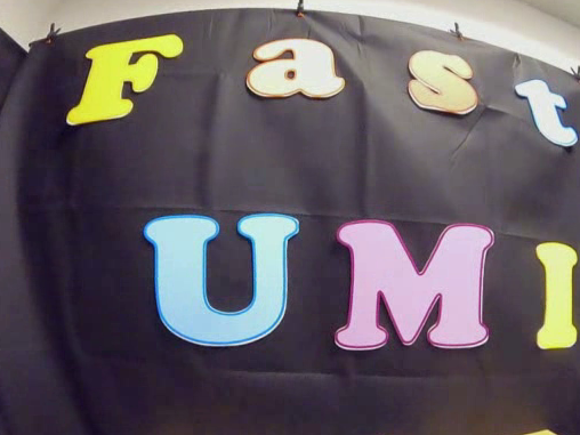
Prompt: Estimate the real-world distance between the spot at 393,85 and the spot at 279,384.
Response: 96.1 cm

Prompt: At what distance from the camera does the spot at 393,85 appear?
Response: 96.1 cm

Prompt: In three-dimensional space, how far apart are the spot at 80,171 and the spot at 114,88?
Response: 29.2 cm

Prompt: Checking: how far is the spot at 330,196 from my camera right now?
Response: 88.2 cm

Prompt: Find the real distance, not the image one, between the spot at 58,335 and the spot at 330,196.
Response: 81.4 cm

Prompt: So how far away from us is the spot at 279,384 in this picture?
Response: 78.9 cm

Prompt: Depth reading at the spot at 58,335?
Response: 78.0 cm

